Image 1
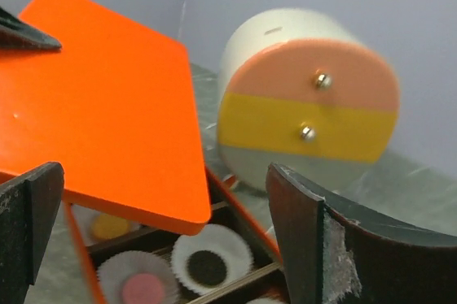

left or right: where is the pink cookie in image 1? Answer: left
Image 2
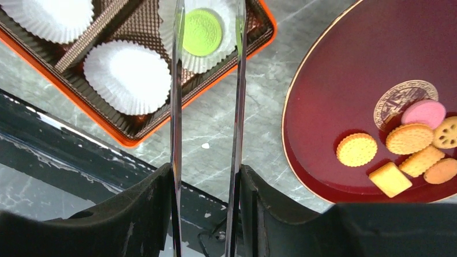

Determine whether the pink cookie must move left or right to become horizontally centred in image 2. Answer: left
